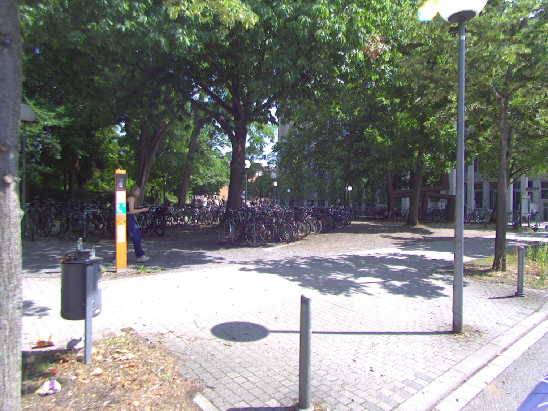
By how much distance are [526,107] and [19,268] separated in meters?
11.5

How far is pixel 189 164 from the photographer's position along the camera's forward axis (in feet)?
92.9

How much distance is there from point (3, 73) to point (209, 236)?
1130cm

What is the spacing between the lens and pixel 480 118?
895 cm

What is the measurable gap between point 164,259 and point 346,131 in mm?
33476

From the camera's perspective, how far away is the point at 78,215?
35.2 ft

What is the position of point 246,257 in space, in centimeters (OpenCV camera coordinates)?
(-65, 119, 848)

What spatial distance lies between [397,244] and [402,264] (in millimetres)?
4054

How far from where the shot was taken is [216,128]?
1508 centimetres

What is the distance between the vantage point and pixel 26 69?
205 centimetres

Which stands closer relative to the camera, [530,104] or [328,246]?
[530,104]

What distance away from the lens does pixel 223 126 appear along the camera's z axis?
47.4ft

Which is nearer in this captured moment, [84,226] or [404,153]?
[84,226]

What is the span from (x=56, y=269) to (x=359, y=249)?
7.80 meters

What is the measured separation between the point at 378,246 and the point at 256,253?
4279 mm

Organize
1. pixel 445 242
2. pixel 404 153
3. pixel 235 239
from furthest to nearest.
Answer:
pixel 404 153
pixel 445 242
pixel 235 239

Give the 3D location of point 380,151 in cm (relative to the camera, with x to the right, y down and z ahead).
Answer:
(549, -268, 1867)

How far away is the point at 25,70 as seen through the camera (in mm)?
2052

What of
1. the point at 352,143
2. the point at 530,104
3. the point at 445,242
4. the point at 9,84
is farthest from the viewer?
the point at 352,143

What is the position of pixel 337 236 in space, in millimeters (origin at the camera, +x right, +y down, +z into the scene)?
(2423, 1141, 13829)

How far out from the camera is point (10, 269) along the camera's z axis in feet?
20.2

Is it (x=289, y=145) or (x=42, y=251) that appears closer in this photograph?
(x=42, y=251)

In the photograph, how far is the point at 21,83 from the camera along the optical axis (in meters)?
2.05
